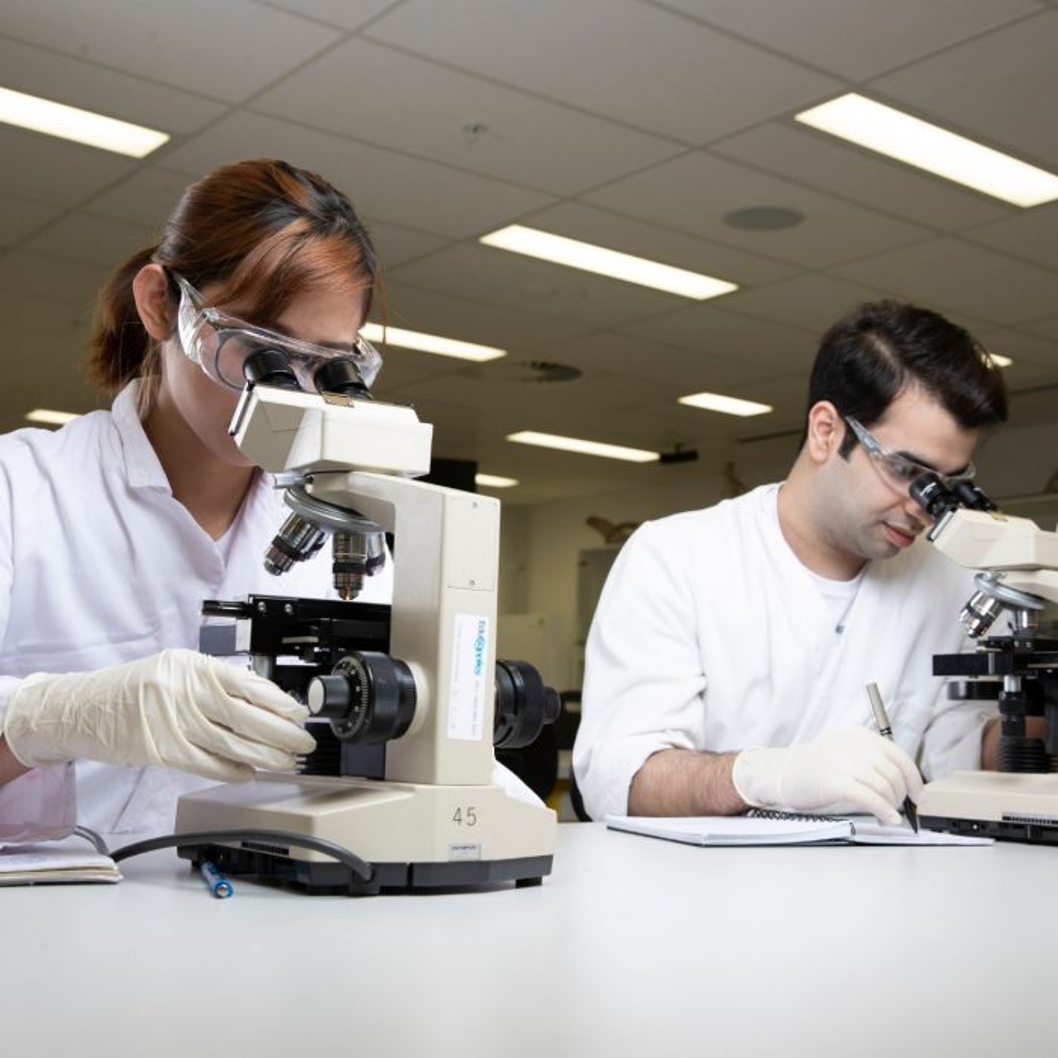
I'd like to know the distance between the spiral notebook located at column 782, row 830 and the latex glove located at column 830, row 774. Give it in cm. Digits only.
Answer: 10.4
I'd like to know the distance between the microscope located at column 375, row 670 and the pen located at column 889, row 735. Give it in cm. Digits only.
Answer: 81.2
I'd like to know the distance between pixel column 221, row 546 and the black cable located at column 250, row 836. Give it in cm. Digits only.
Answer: 53.7
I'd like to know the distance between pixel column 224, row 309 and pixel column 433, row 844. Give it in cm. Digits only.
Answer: 54.8
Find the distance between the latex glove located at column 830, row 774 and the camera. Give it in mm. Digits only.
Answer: 1914
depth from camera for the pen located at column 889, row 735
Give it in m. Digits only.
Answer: 2.119
